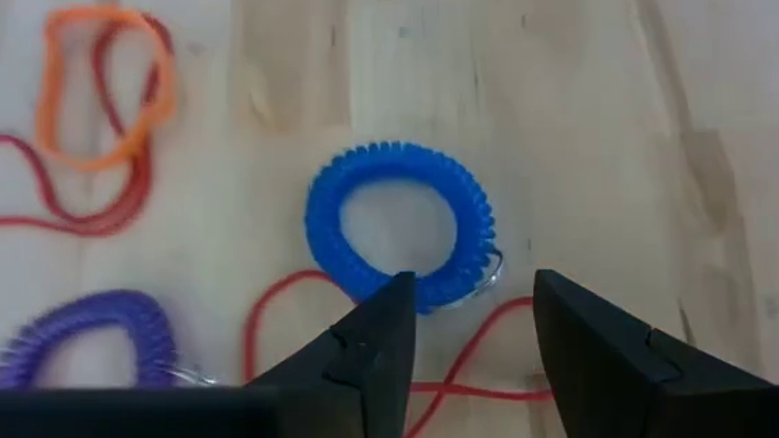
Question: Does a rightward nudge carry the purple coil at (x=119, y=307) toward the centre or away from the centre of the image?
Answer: toward the centre

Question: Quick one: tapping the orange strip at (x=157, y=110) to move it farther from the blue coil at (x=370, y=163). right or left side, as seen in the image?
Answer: right

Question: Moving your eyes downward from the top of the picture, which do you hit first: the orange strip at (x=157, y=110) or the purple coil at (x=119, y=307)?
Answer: the orange strip

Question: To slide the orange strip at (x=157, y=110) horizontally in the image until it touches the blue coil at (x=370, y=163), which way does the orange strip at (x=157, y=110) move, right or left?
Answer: right

